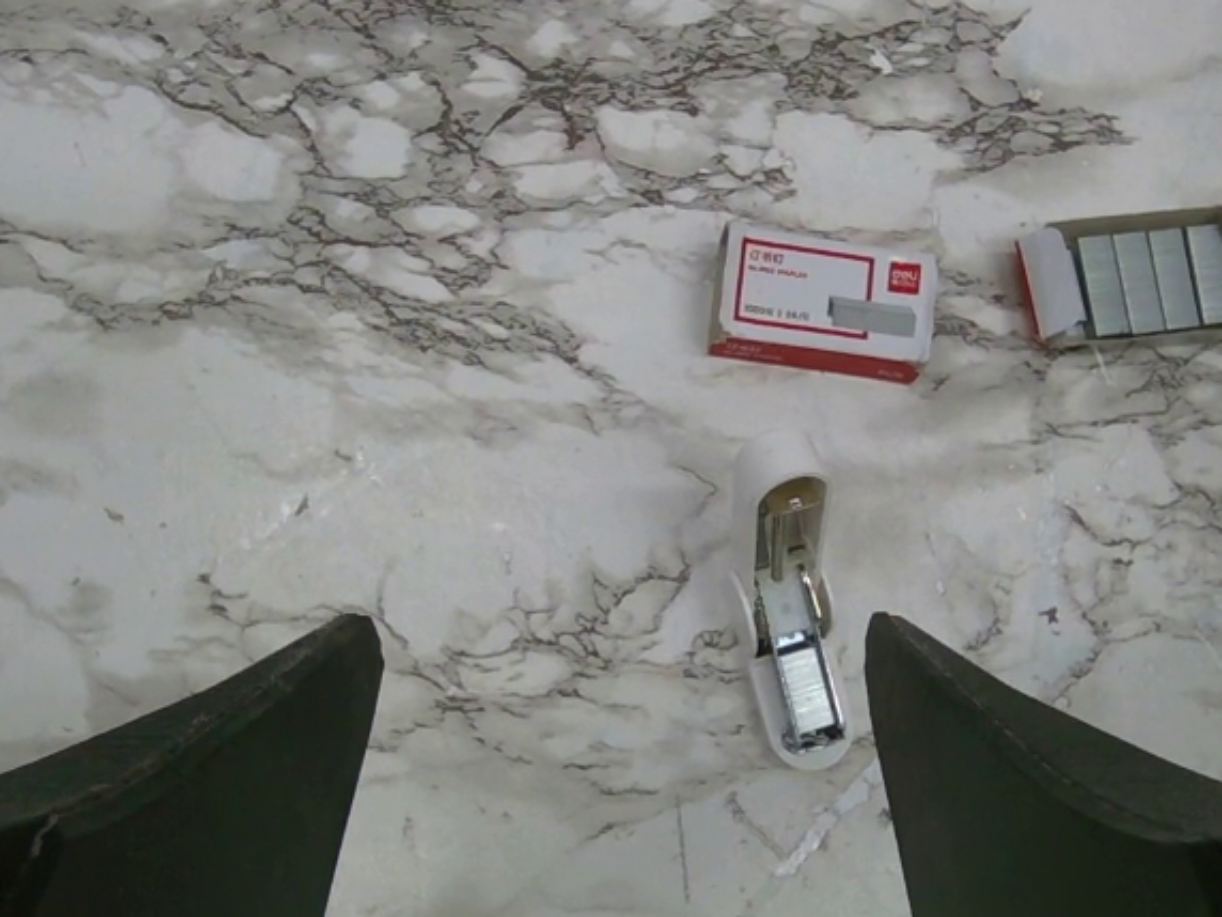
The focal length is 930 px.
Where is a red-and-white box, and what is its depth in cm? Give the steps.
Location: (823, 302)
Edges: (717, 287), (933, 318)
Span in pixels = sqrt((933 - 717)^2 + (318 - 287)^2) = 218 px
True span: about 6.8 cm
Depth = focal length * true span / span in pixels = 930 * 6.8 / 218 = 29.0 cm
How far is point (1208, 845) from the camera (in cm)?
5.8
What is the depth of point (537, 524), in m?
0.288
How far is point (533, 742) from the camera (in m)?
0.282
